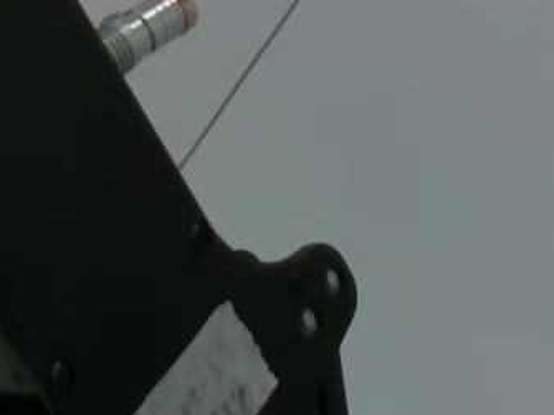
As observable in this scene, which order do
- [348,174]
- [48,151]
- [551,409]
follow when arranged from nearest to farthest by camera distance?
[48,151] → [551,409] → [348,174]

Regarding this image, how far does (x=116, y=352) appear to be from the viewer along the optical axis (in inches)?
5.90

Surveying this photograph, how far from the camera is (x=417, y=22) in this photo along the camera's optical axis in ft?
1.743

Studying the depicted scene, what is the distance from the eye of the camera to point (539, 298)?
0.442 m

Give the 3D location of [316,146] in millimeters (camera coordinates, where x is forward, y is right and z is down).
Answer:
(538, 21, -33)

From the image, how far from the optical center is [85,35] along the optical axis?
0.490 feet

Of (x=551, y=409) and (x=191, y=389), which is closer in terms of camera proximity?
(x=191, y=389)

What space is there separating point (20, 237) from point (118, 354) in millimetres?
24

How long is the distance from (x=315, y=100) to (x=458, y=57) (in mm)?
80

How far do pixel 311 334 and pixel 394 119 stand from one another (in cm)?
35.0

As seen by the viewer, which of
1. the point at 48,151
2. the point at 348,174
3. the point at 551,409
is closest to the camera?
the point at 48,151

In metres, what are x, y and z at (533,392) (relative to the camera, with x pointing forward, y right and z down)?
(0.428, 0.107, 0.078)

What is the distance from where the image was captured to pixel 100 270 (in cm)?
14.9

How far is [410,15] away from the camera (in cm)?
53.5

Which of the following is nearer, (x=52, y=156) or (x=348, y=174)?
(x=52, y=156)

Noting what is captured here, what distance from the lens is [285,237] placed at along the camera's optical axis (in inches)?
20.83

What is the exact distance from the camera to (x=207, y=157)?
1.874 feet

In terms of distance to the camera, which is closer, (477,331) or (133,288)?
(133,288)

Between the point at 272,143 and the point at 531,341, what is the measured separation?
186 millimetres

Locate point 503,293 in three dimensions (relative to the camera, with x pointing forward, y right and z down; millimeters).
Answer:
(453, 101, 38)

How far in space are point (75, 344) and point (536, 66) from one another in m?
0.385

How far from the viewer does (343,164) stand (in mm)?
526

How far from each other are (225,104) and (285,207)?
0.080 metres
